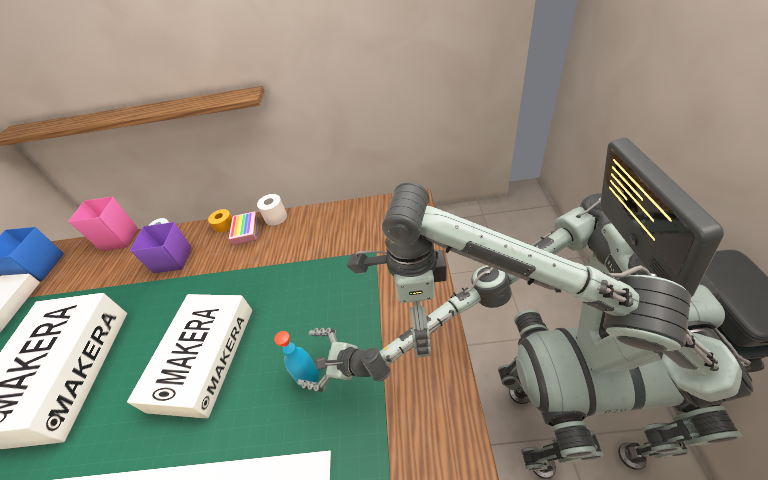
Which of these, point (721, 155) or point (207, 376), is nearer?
point (207, 376)

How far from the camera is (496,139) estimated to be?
2208mm

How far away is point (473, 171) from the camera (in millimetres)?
2368

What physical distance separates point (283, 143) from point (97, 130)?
0.895 metres

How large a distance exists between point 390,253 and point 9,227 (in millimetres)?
2473

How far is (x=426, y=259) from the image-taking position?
1.565ft

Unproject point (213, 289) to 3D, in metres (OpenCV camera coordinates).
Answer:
(-0.619, 0.180, 1.341)

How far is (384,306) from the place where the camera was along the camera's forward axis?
120.1 cm

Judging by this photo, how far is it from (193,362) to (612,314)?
3.413ft

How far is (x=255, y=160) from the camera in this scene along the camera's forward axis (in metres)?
2.211

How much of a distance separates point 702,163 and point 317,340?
4.542ft

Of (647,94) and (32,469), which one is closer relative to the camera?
(32,469)

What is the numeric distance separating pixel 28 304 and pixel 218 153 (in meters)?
1.132

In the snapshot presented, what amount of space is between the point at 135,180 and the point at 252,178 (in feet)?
2.307

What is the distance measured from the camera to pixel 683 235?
559mm

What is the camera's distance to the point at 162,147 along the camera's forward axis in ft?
6.930

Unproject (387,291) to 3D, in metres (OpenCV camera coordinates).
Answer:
(0.012, 0.173, 1.240)

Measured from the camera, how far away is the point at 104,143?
2073 millimetres

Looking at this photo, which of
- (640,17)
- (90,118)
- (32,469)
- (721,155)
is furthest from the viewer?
(90,118)

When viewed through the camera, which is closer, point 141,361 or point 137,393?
point 137,393

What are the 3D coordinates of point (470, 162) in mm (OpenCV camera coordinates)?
(542, -486, 2316)

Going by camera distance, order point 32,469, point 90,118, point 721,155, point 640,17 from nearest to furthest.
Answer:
point 32,469
point 721,155
point 640,17
point 90,118

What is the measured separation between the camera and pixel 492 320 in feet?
6.267
